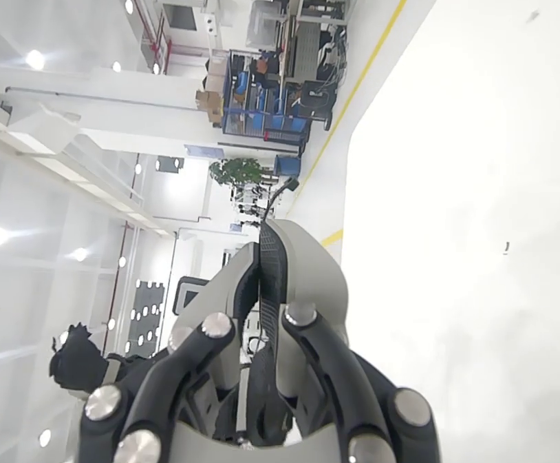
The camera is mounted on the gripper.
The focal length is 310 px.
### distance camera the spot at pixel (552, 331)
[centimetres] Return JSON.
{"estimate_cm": 23.7}

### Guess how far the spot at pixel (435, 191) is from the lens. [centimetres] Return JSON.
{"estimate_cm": 40.4}

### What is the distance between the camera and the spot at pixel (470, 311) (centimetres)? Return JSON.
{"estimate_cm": 31.8}

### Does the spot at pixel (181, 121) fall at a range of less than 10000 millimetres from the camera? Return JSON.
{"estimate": true}

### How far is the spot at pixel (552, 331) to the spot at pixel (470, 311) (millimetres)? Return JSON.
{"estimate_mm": 82}

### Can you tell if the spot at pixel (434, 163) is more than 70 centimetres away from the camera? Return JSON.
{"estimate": false}

